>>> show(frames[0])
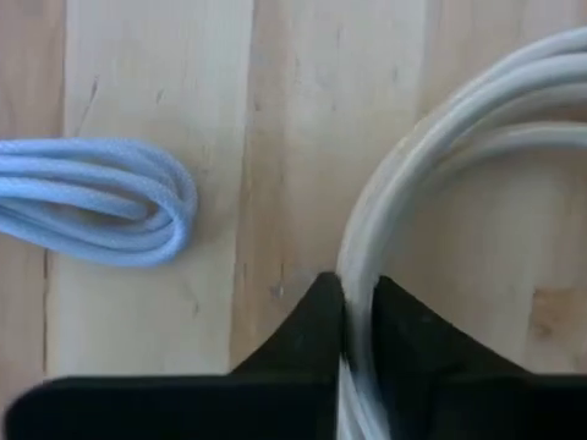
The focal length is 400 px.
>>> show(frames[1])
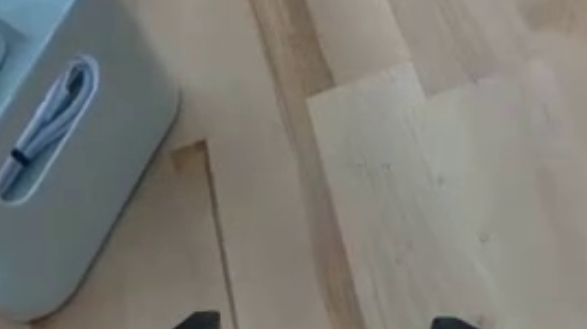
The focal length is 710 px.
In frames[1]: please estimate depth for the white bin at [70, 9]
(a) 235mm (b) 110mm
a
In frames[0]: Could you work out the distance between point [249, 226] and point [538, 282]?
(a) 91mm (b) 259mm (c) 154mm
a
